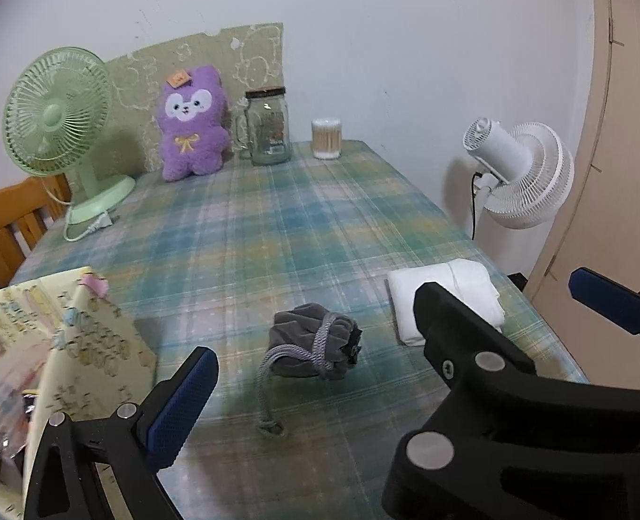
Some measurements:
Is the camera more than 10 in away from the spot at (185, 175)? yes
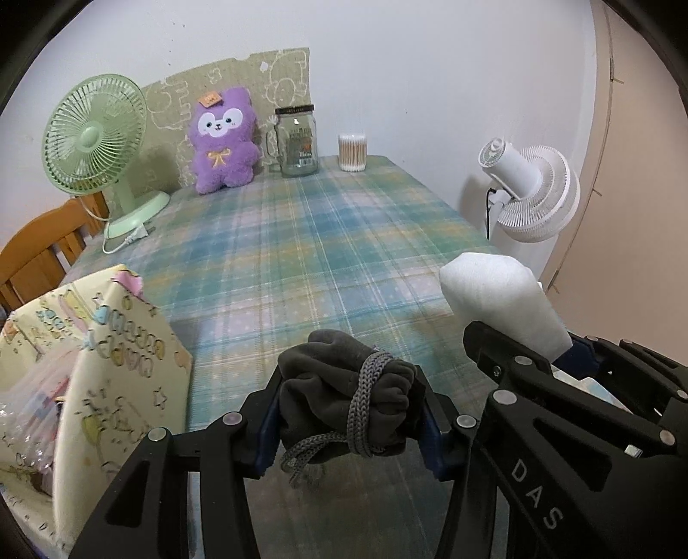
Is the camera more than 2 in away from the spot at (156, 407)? yes
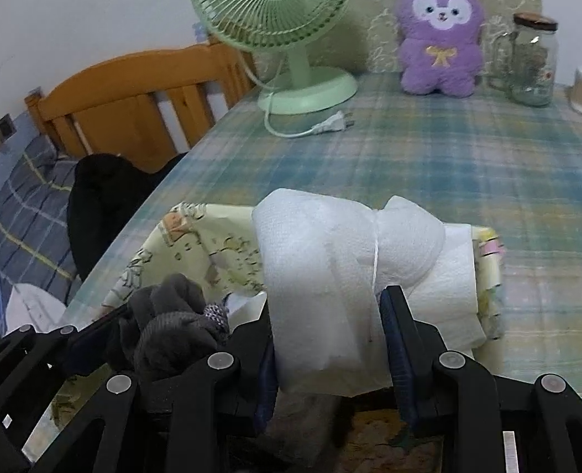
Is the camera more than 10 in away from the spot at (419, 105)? yes
